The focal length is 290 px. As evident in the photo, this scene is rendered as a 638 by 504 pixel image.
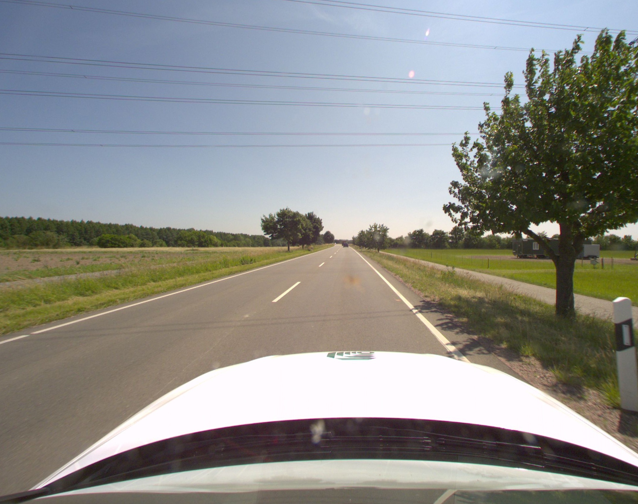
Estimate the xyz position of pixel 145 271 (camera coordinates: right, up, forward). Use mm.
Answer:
(-7651, -837, 13829)

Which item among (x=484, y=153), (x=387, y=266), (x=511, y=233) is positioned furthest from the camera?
(x=387, y=266)

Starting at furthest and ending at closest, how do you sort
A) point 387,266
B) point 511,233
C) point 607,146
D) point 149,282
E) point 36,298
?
1. point 387,266
2. point 149,282
3. point 36,298
4. point 511,233
5. point 607,146

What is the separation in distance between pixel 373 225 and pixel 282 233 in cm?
1850

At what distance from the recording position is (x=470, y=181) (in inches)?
296

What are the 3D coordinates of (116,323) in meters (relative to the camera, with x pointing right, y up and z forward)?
(-4.00, -1.39, 6.29)

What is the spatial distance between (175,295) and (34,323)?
10.8 feet

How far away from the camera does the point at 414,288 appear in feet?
32.2

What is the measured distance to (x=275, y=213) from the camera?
1761 inches

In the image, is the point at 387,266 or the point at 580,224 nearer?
the point at 580,224

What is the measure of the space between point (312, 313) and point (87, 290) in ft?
25.8

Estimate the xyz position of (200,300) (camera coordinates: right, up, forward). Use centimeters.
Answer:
(-324, -132, 848)

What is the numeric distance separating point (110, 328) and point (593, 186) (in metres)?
9.70

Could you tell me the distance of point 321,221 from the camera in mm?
75573

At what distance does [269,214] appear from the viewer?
4567 cm

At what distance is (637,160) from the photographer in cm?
443

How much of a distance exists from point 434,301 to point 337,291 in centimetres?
303

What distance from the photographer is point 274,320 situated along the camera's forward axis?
6.01 meters

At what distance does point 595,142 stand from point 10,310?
42.5 feet

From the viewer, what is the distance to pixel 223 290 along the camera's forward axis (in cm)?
1022

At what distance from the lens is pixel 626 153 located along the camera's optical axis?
4865 mm

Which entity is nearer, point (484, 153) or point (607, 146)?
point (607, 146)

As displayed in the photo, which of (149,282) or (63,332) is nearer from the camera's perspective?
(63,332)
